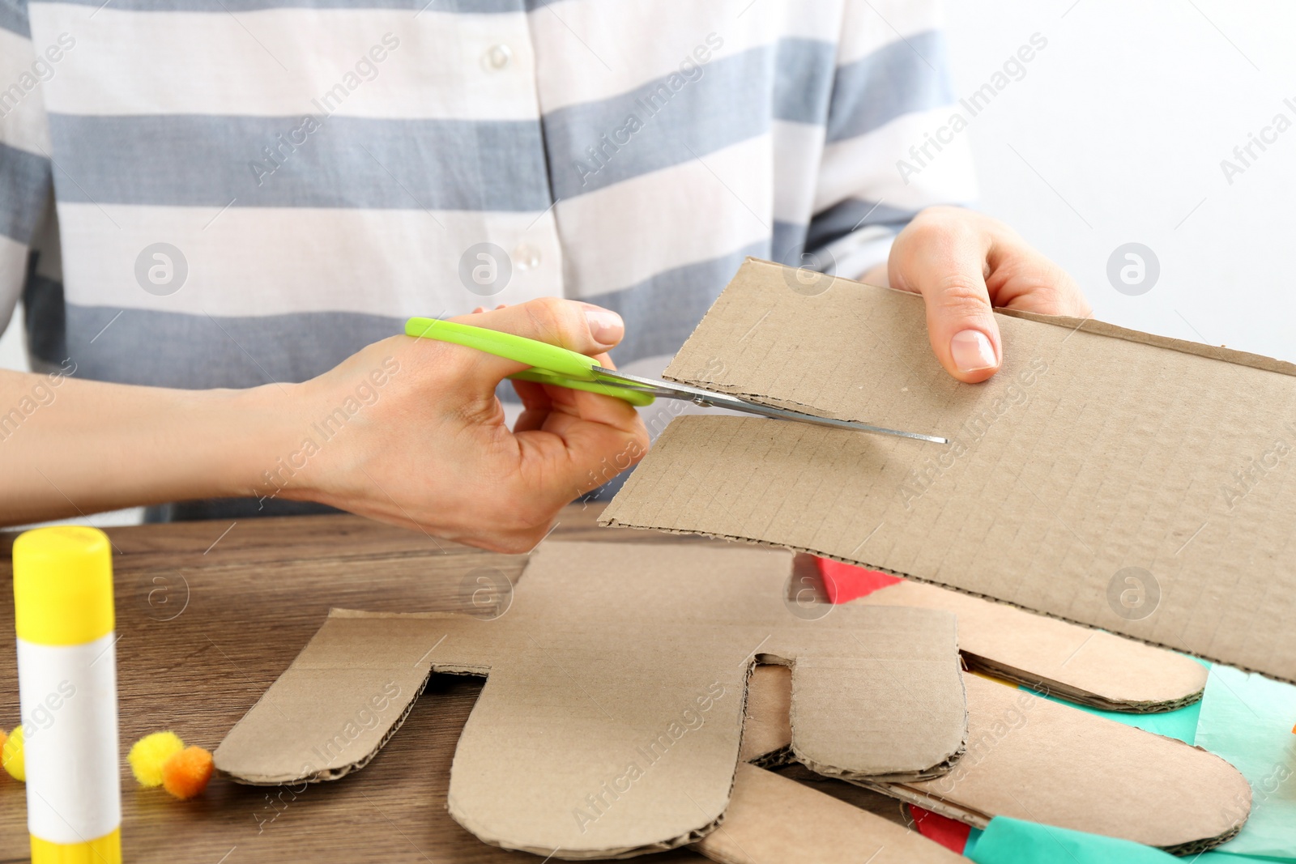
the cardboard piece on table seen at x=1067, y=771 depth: 35.4 centimeters
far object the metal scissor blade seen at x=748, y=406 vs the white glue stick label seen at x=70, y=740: the metal scissor blade
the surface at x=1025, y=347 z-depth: 39.9 centimeters
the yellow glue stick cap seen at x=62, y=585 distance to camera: 28.0 centimeters
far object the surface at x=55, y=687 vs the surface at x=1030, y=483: the surface at x=1030, y=483
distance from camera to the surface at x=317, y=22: 57.7 centimeters
